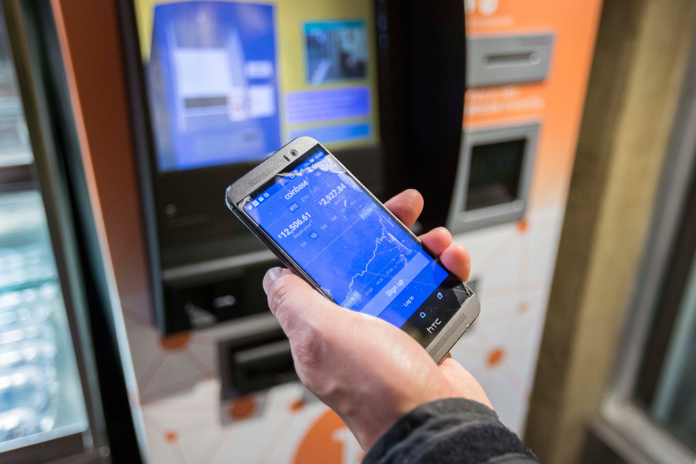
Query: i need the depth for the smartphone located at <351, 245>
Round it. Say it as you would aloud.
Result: Thirty-one centimetres
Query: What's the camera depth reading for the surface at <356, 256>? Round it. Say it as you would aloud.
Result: Thirty-one centimetres
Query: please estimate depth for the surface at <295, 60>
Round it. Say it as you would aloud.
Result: Thirty-six centimetres
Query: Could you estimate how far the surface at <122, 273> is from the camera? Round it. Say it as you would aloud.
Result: Thirty-four centimetres
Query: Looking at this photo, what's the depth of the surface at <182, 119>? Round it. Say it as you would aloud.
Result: Thirty-four centimetres
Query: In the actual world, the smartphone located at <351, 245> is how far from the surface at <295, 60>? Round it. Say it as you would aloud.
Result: Thirteen centimetres
